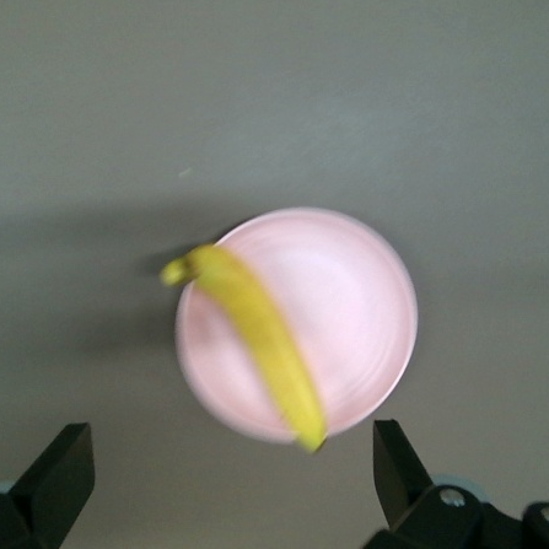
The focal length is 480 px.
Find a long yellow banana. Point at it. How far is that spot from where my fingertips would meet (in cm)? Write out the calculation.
Where the fingertips would meet: pixel (233, 429), depth ≈ 16.4 cm
Long yellow banana: pixel (221, 275), depth ≈ 39.0 cm
Forward = object depth − fingertip depth = 39.0 − 16.4 = 22.6 cm
Right of the fingertips ≈ -2.4 cm
Down from the fingertips ≈ -4.4 cm
Total distance = √(forward² + right² + down²) = √(22.6² + (-2.4)² + (-4.4)²) = 23.1 cm
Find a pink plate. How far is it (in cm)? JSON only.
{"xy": [339, 284], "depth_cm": 40.9}
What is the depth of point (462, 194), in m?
0.41
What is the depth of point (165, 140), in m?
0.39
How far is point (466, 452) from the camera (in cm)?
44.7
